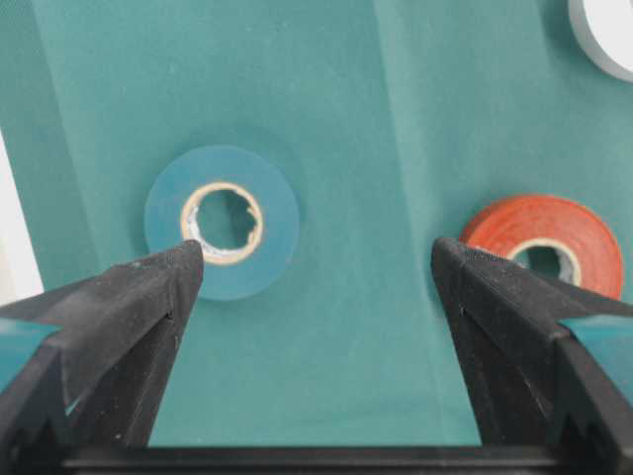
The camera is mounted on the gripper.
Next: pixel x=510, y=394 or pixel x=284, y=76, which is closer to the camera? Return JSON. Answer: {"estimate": "pixel x=510, y=394"}
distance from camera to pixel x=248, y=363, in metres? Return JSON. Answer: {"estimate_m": 0.319}
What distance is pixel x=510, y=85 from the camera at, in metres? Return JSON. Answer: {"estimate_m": 0.301}
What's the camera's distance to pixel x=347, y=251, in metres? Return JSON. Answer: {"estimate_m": 0.311}
